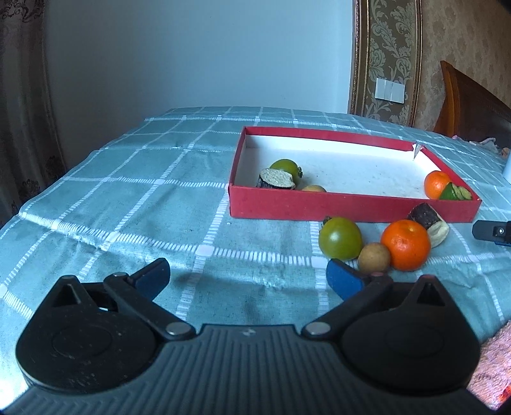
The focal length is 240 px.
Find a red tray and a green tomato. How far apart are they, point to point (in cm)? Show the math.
Red tray: pixel (351, 209), depth ~ 19.9 cm
Green tomato: pixel (285, 168), depth ~ 23.6 cm
Difference across the image ~ 6.8 cm
Depth difference = 23.6 - 19.9 = 3.7 cm
Distance = sqrt(difference across the image**2 + depth difference**2) = sqrt(6.8**2 + 3.7**2) = 7.7 cm
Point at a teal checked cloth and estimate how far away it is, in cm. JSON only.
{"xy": [143, 204], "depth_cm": 23.4}
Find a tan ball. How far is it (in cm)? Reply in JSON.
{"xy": [373, 257], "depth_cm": 14.8}
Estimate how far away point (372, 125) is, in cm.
56.4
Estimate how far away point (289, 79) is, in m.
0.807
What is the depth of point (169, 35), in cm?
66.3
